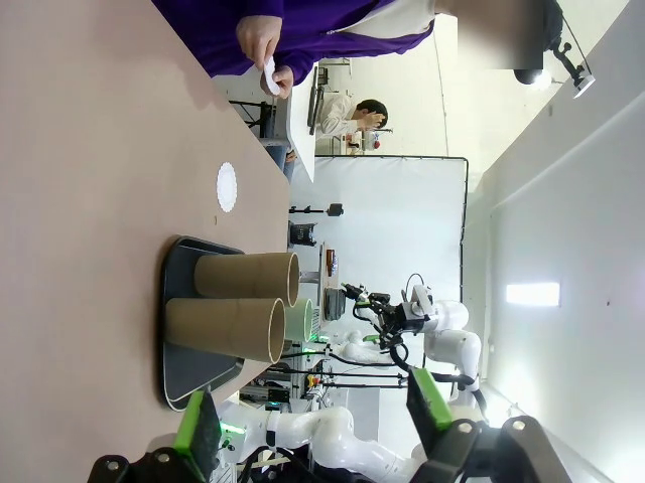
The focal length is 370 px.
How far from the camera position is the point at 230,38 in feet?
2.083

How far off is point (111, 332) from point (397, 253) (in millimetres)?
3239

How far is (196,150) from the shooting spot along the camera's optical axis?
1.797ft

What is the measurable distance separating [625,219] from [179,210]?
279.1 cm

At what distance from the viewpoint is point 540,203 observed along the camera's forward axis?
3.203 meters

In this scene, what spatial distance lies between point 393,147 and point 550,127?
5.961 feet

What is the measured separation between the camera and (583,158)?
2450 millimetres

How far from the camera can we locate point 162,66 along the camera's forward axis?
419mm

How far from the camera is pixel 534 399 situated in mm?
2934

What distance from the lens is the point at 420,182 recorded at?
339.9 centimetres

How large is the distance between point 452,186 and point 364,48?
292.7 cm

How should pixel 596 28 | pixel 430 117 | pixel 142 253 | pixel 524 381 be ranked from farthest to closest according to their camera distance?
1. pixel 430 117
2. pixel 524 381
3. pixel 596 28
4. pixel 142 253

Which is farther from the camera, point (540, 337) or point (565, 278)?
point (540, 337)

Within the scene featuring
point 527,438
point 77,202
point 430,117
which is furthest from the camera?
point 430,117

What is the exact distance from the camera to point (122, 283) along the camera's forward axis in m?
0.379

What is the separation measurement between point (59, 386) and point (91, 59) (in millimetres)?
321

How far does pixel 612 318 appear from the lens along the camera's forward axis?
2.014 meters

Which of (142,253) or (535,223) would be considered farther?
(535,223)

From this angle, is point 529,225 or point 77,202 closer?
point 77,202

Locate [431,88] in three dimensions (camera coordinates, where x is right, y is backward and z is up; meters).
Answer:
(1.359, -3.869, 1.895)

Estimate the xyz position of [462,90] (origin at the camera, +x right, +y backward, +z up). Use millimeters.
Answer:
(1719, -3797, 1876)

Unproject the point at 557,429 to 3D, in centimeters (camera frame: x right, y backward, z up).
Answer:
(211.6, -242.5, -157.9)

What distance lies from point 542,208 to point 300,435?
3.348m
